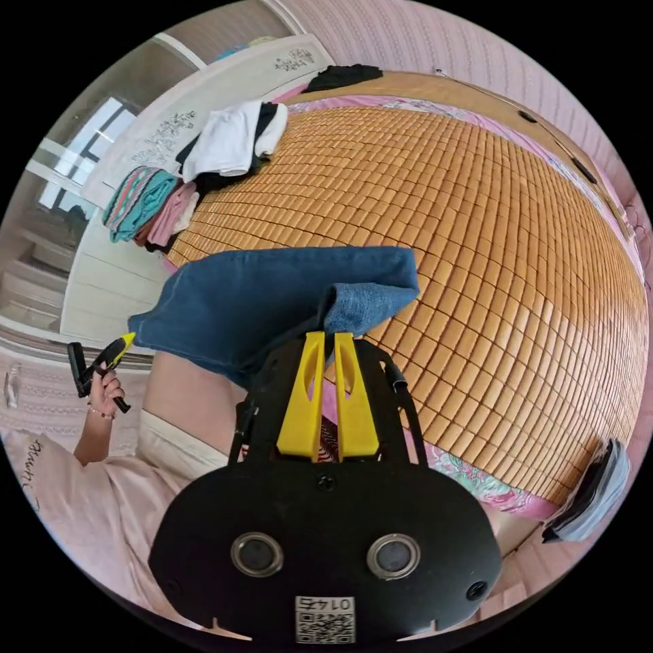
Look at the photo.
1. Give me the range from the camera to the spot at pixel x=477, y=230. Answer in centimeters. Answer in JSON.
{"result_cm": 23}
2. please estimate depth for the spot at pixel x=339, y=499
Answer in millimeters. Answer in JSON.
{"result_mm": 40}
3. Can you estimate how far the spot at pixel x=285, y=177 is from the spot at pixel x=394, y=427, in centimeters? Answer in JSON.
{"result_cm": 54}
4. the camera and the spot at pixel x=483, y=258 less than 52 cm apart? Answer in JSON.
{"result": true}
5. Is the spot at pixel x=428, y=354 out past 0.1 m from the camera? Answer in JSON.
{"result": true}
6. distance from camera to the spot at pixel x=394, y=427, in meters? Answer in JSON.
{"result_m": 0.06}
